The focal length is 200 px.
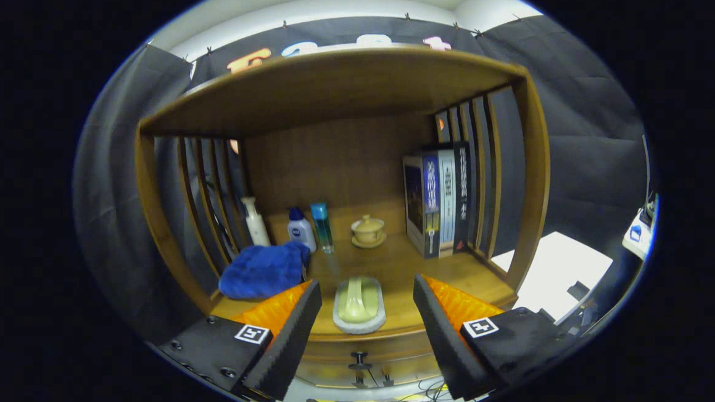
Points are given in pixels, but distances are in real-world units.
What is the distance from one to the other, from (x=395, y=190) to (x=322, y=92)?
361 mm

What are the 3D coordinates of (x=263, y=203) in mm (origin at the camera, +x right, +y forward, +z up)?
(-273, 544, -9)

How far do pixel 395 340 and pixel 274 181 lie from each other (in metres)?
0.511

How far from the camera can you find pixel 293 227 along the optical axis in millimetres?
485

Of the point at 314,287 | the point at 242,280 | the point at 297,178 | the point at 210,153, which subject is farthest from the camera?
the point at 297,178

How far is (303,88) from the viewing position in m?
0.236

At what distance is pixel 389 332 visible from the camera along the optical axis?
224mm

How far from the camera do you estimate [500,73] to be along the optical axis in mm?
167

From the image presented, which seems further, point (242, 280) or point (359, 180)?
point (359, 180)

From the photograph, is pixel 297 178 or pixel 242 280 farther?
pixel 297 178

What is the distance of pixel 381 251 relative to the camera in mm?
478

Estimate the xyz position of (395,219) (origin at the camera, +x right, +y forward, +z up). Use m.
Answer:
(0.110, 0.571, -0.062)

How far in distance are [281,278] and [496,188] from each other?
0.405 meters

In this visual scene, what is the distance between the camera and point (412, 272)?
369mm

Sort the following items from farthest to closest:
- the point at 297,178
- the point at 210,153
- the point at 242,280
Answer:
the point at 297,178
the point at 210,153
the point at 242,280

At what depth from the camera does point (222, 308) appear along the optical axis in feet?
0.886

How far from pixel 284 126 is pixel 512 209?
1125mm

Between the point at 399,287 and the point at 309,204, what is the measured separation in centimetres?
34.7

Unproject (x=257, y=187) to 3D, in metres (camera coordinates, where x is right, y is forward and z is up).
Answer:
(-0.287, 0.529, 0.046)

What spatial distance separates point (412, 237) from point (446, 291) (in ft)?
1.340

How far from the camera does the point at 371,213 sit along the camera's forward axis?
565 mm

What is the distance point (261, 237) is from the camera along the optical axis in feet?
1.568

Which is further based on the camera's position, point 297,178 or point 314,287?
point 297,178
